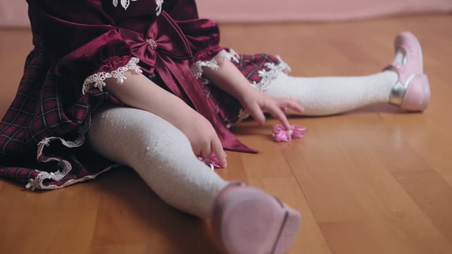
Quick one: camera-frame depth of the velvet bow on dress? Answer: 130cm
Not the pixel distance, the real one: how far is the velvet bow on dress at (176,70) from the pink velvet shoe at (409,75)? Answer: 45cm
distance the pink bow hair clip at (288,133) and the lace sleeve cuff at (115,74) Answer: 33cm
